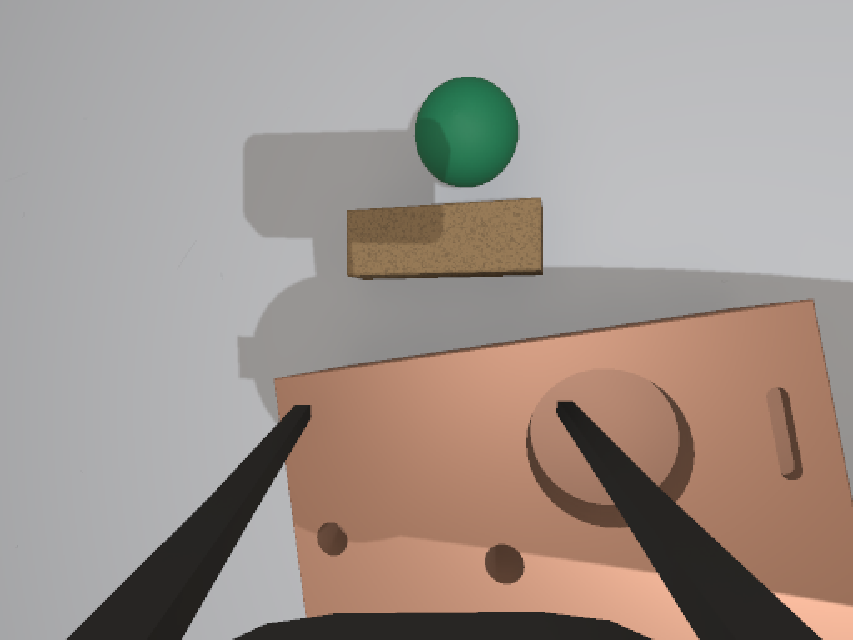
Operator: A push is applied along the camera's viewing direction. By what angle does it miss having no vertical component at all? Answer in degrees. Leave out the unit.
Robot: 74
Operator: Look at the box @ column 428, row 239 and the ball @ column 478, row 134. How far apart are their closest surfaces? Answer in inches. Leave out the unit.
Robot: 0.3
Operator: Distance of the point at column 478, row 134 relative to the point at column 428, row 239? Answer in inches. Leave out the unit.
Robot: 1.8
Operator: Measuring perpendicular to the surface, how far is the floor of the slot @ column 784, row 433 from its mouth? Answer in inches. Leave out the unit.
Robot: 0.2
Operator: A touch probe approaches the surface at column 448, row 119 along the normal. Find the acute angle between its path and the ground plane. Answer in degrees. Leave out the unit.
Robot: 81
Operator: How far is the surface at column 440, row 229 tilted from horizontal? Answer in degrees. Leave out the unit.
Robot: 0
